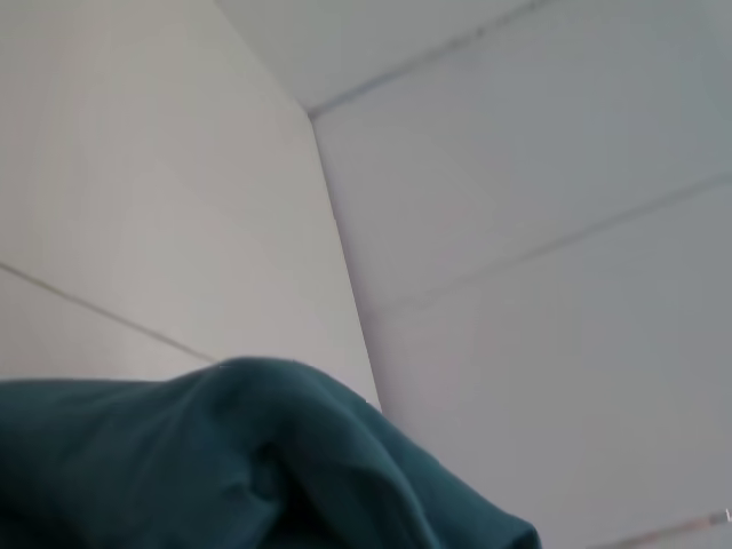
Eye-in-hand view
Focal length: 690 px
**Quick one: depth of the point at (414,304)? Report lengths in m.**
1.002

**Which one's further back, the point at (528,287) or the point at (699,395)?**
point at (528,287)

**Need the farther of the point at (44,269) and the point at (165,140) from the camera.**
point at (165,140)

